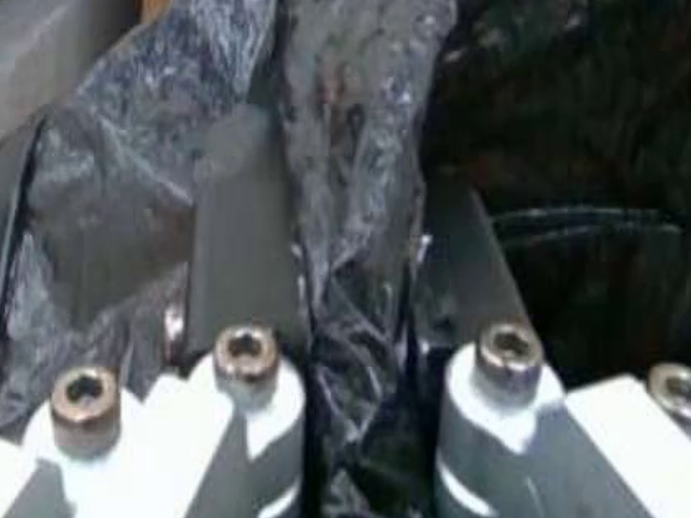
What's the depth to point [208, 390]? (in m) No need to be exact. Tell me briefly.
The z-distance from the camera to point [208, 390] is 0.09 m.
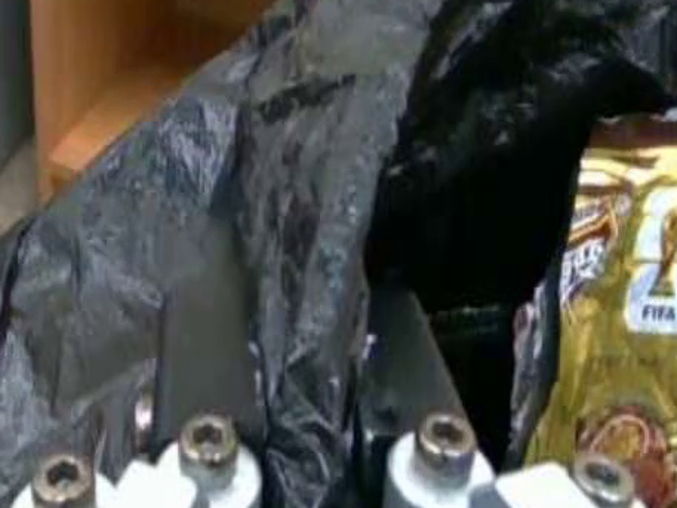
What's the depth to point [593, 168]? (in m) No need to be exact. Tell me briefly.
The z-distance from the camera to point [593, 168] is 0.19 m.
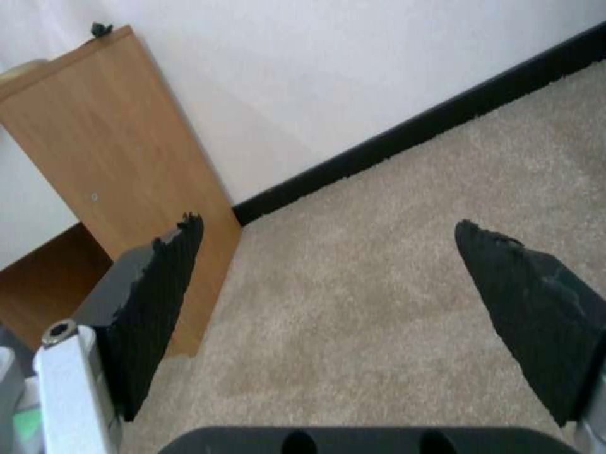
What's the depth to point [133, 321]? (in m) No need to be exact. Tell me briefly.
The z-distance from the camera to point [133, 321] is 0.08 m.
